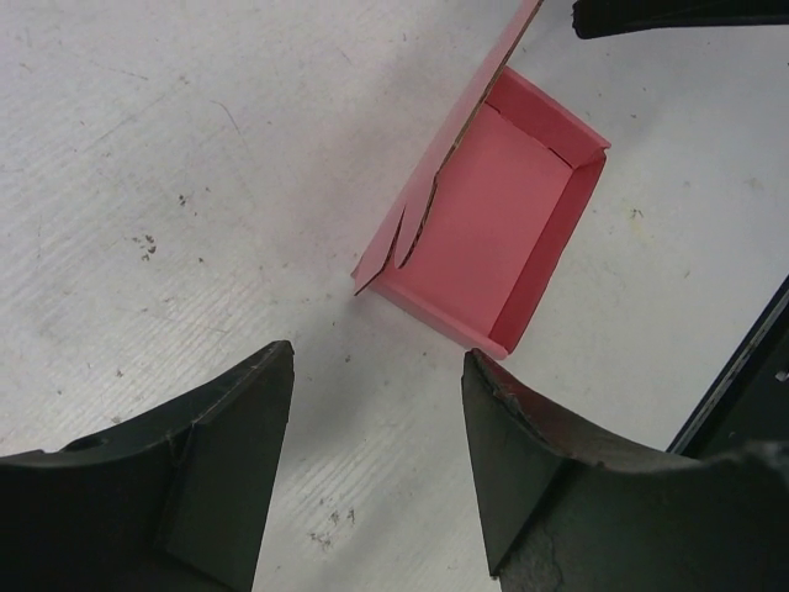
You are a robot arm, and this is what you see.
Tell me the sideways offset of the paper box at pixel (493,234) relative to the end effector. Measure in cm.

5.7 to the right

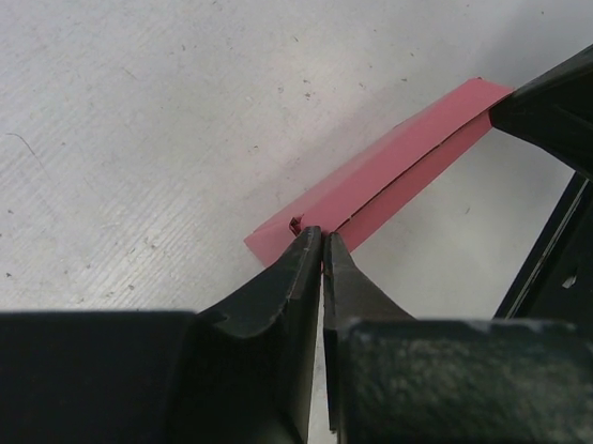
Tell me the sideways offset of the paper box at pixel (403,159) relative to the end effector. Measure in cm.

3.3 to the right

